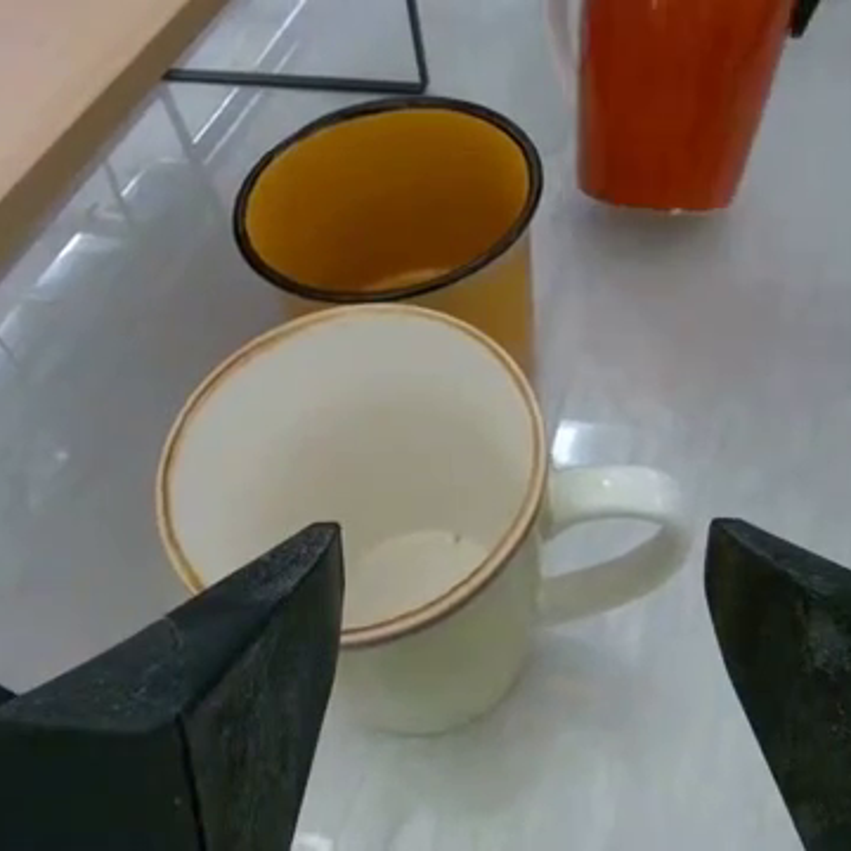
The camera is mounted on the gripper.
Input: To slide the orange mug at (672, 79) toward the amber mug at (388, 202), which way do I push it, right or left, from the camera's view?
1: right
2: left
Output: 2
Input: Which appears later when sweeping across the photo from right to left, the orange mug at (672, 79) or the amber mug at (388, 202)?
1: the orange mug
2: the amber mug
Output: 2
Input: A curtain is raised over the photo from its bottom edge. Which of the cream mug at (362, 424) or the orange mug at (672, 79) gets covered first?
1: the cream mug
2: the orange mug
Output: 1
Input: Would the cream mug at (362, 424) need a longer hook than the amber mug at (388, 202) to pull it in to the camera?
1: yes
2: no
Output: 2
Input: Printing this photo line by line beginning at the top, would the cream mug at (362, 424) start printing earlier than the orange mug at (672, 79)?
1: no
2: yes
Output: 1
